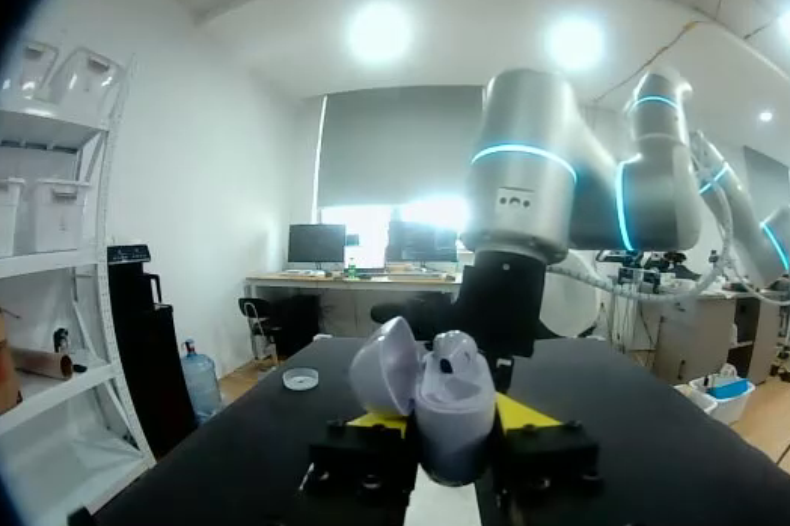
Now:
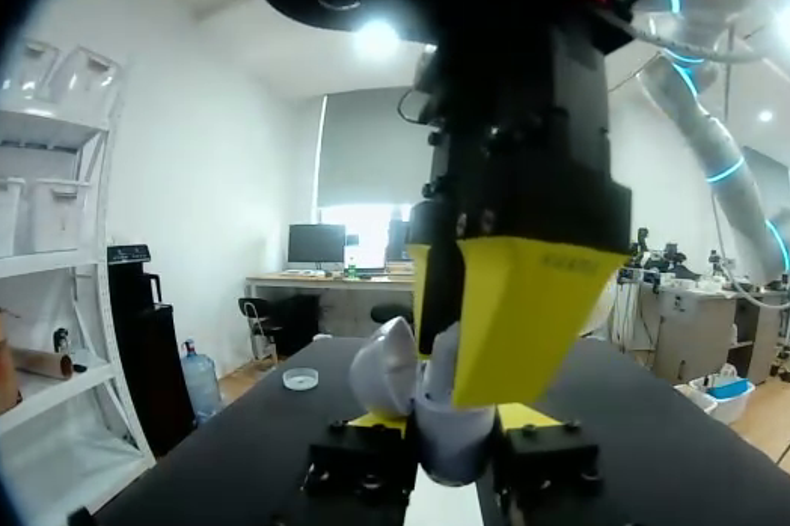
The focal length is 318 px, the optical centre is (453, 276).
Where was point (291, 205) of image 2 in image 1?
[291, 206]
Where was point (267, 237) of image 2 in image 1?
[267, 237]
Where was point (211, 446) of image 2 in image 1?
[211, 446]
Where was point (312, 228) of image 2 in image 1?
[313, 228]
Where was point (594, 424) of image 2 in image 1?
[594, 424]
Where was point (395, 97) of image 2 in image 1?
[396, 97]
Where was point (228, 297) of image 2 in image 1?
[228, 297]
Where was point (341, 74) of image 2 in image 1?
[343, 74]
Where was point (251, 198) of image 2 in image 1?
[251, 198]
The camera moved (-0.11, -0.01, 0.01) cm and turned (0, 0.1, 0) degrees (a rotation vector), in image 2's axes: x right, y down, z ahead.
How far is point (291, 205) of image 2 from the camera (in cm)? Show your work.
In image 1: (291, 206)
Lens distortion: too large to triangulate
Estimated depth ≈ 281.8 cm
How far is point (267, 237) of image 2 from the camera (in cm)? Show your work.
In image 1: (267, 237)
Lens distortion: too large to triangulate
Estimated depth ≈ 246.0 cm
